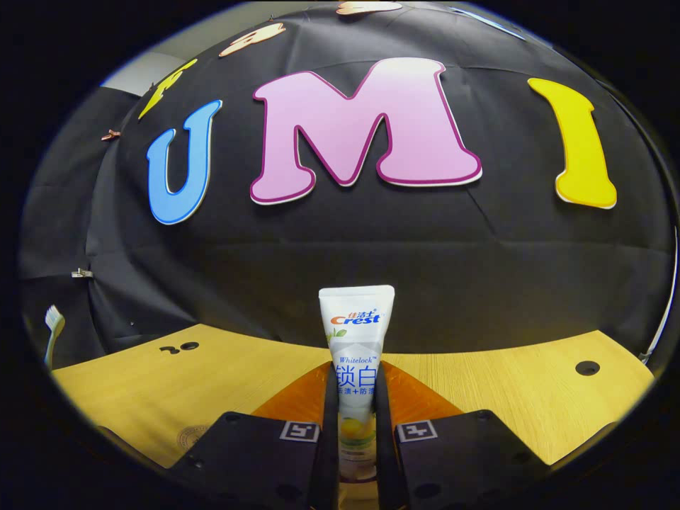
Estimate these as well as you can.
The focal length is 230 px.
Q: Quick sanity check: the point at (331,394) more than 4 cm out from the camera?
A: No B: Yes
A: B: Yes
Q: What's the distance from my viewpoint to the toothpaste tube seen at (354,354)?
A: 11 cm B: 17 cm
A: A: 11 cm
Q: I want the one farther from the camera, the point at (525,338) or the point at (227,287).
A: the point at (227,287) B: the point at (525,338)
A: A: the point at (227,287)
Q: Depth check: which is nearer the camera, the point at (455,387) or the point at (326,127)?
A: the point at (326,127) B: the point at (455,387)
A: B: the point at (455,387)
Q: What's the range from the camera to the point at (383,185)?
A: 29 cm B: 49 cm
A: A: 29 cm
Q: How far does the camera sit from the point at (405,222)?
A: 76 cm B: 121 cm C: 29 cm D: 47 cm
A: C: 29 cm
Q: Work out how far the point at (227,287) is from the toothpaste tube seen at (354,354).
A: 26 cm B: 42 cm C: 16 cm D: 67 cm
A: B: 42 cm
